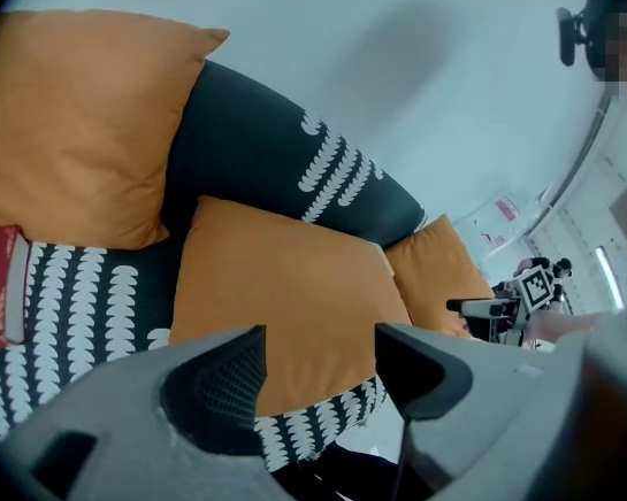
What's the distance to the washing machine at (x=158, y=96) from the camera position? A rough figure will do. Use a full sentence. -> There isn't a washing machine in this view.
